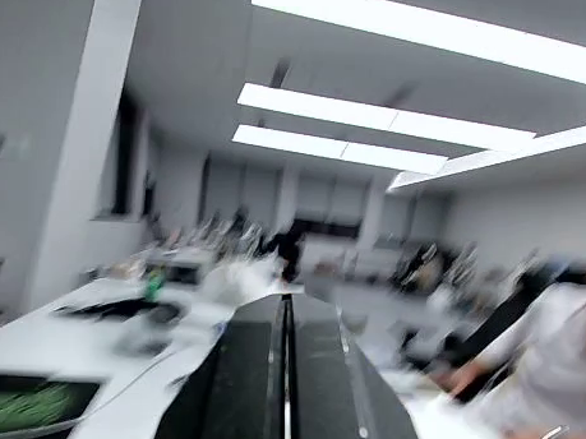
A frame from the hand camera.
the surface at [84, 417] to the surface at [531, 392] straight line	113.7 centimetres
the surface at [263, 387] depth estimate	6.0 centimetres
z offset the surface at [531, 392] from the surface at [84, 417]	44.2 centimetres
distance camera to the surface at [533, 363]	108.2 centimetres
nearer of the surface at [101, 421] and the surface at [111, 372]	The surface at [101, 421]
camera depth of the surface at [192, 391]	6.2 centimetres
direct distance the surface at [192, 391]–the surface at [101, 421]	70.5 centimetres
